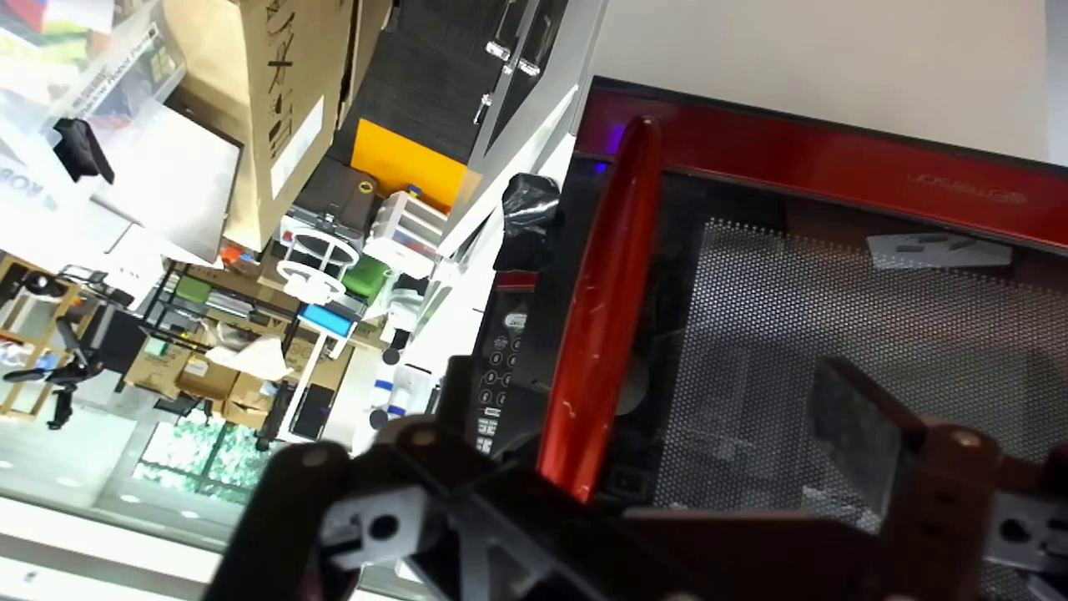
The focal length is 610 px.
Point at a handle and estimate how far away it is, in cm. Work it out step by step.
Location: (601, 334)
Edge pixels: (571, 299), (638, 314)
Span in pixels = sqrt((638 - 571)**2 + (314 - 299)**2) = 69 px
Actual span ~ 2.7 cm
Distance = focal length * actual span / span in pixels = 610 * 2.7 / 69 = 23.9 cm
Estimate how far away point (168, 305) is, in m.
3.10
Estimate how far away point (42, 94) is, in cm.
69.1
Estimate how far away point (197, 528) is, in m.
4.47
